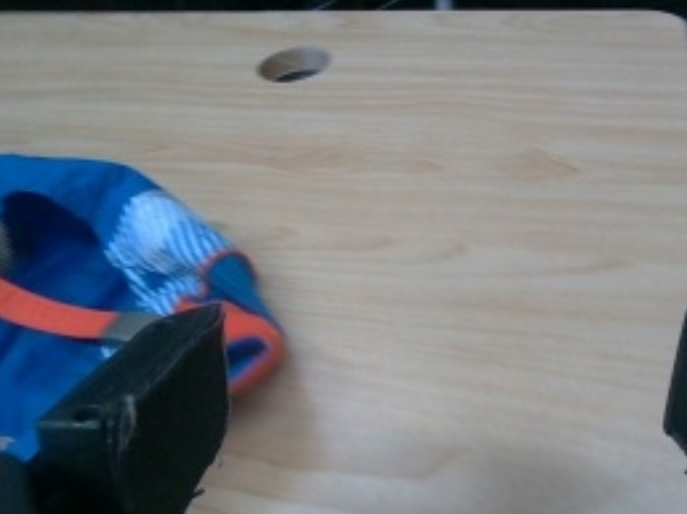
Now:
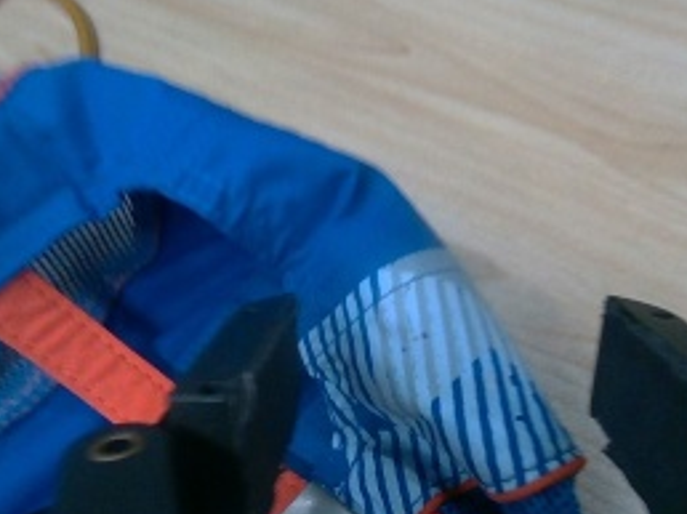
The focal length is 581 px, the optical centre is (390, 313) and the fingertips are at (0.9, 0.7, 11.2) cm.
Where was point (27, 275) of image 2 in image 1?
out of view
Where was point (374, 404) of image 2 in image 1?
[146, 262]
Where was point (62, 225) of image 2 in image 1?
out of view
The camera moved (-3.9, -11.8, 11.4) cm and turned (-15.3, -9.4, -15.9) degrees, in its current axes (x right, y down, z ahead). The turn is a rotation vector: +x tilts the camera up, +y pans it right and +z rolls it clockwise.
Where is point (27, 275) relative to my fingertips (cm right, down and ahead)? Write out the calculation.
Match in image 1: out of view, so can't triangulate
Depth ≈ 11.8 cm
Right of the camera = (x − centre x) × depth / focal length = (27 − 390) × 11.8 / 581 = -7.4 cm
Down from the camera = (y − centre y) × depth / focal length = (275 − 313) × 11.8 / 581 = -0.8 cm
From the fingertips = (right, down, depth) − fingertips = (-7.4, -0.8, 11.8) − (0.9, 0.7, 11.2) = (-8.3, -1.5, 0.6) cm
Is that point where the fingertips would close? no
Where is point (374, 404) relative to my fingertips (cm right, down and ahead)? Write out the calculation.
Match in image 1: (146, 262)
Lens distortion: small
With the camera's turn undone = (146, 262) rotated by (15.3, 9.4, 15.9) degrees = (283, 51)
Parallax in y = 51 − 404 = -353 px
Pixels from centre = 51 − 313 = -262 px
Depth = (focal length × move down − pixels from centre × move ahead) / parallax = (581 × (-11.8) − (-262) × 11.4) / (-353) = (-6855.8 − (-2986.8)) / (-353) = -3869 / (-353) = 11.0 cm
Right of the camera = (x − centre x) × depth / focal length = (374 − 390) × 11.0 / 581 = -0.3 cm
Down from the camera = (y − centre y) × depth / focal length = (404 − 313) × 11.0 / 581 = 1.7 cm
From the fingertips = (right, down, depth) − fingertips = (-0.3, 1.7, 11.0) − (0.9, 0.7, 11.2) = (-1.2, 1.0, -0.2) cm
Is that point where the fingertips would close? yes
